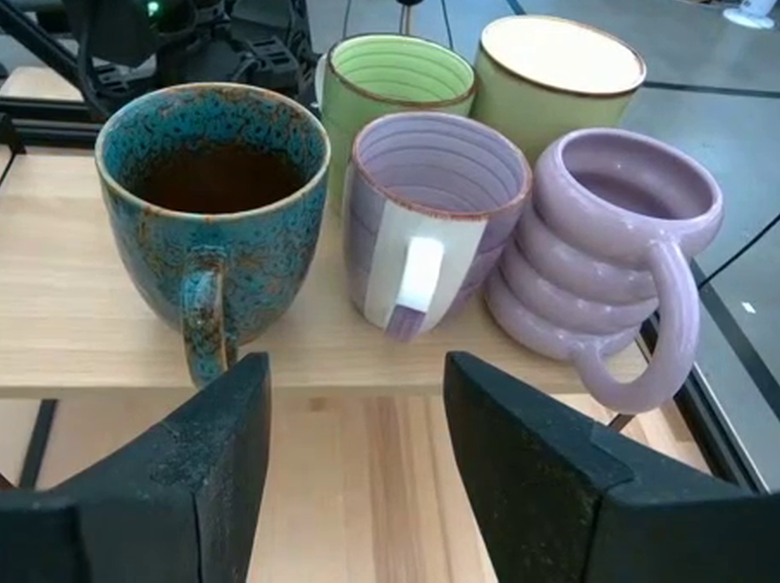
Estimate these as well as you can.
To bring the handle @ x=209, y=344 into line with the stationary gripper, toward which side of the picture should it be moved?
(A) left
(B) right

(B) right

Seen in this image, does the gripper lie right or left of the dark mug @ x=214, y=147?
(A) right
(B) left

(A) right

